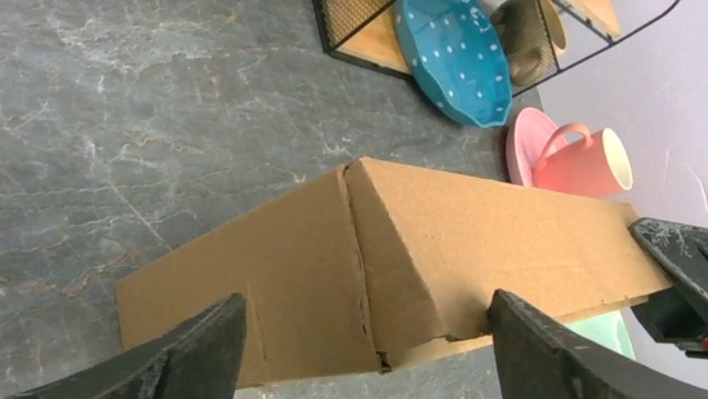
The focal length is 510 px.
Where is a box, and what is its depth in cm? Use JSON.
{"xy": [369, 270], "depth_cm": 14.4}
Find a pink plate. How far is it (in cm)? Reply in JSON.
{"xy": [533, 128], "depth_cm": 68.0}
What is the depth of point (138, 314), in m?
0.245
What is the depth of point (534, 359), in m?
0.109
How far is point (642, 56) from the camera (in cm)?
72.6
